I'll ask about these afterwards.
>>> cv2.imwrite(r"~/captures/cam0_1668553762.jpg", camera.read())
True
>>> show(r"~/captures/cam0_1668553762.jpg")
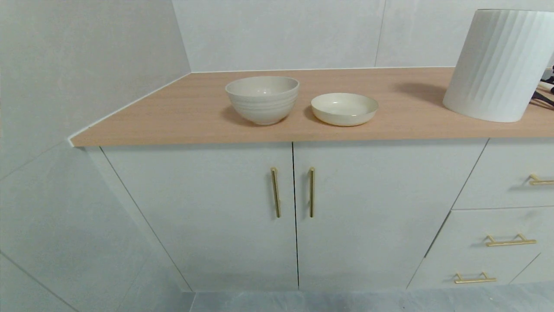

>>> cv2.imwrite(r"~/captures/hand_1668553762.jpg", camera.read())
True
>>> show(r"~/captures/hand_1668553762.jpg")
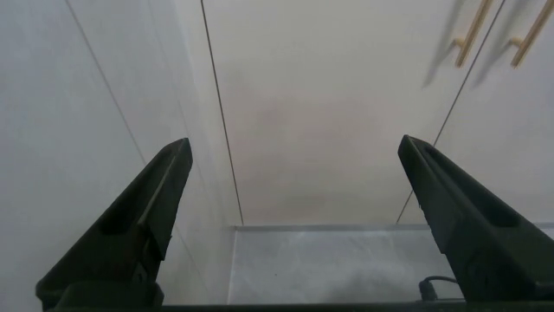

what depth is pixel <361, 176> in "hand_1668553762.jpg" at In camera coordinates, pixel <361, 176> in "hand_1668553762.jpg" has a depth of 60.7 cm.
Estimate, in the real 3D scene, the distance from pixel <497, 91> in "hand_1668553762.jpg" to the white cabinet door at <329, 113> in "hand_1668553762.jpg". The vector from pixel <497, 91> in "hand_1668553762.jpg" to the white cabinet door at <329, 113> in "hand_1668553762.jpg" has a length of 25.7 cm.
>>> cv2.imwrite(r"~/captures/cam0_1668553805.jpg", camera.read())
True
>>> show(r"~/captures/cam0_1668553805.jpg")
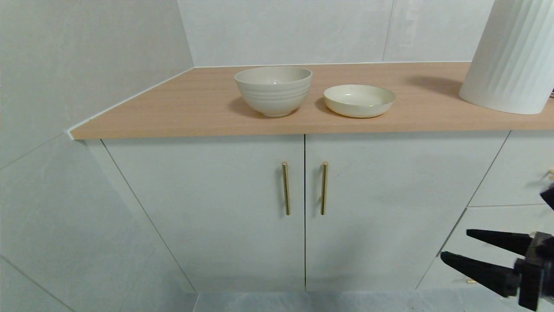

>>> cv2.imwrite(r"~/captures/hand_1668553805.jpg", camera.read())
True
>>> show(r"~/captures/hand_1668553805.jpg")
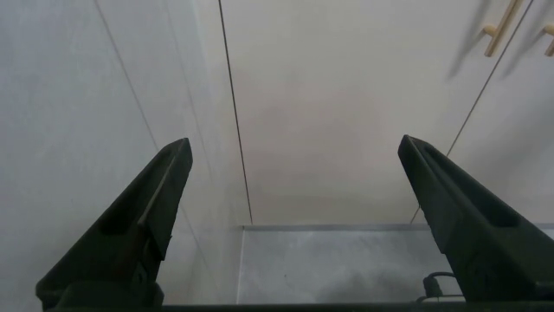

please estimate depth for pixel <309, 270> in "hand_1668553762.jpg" The estimated depth of pixel <309, 270> in "hand_1668553762.jpg" from the camera is 78.0 cm.
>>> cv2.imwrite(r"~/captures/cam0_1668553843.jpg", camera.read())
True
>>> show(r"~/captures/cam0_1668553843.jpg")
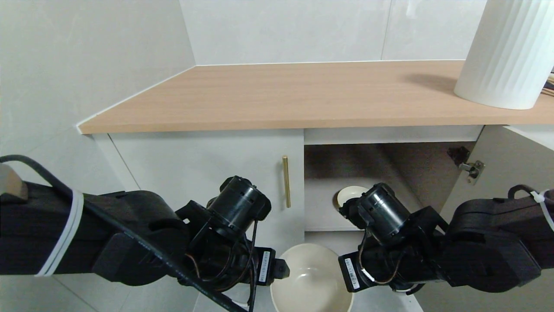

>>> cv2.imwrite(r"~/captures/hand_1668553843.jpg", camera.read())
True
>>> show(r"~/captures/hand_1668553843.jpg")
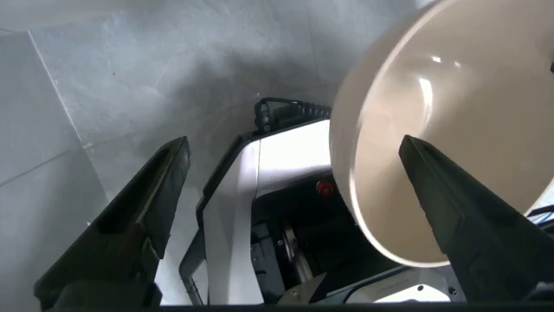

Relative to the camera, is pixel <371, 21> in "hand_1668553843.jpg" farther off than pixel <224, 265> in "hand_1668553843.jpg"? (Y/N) Y.
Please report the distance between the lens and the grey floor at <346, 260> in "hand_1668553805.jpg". In camera coordinates, the grey floor at <346, 260> in "hand_1668553805.jpg" has a depth of 77.9 cm.
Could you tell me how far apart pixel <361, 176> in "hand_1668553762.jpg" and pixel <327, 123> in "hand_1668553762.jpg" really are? Pixel <361, 176> in "hand_1668553762.jpg" and pixel <327, 123> in "hand_1668553762.jpg" sit about 17.0 cm from each other.
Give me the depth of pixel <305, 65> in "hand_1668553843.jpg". The distance from the camera to pixel <305, 65> in "hand_1668553843.jpg" is 66.1 cm.
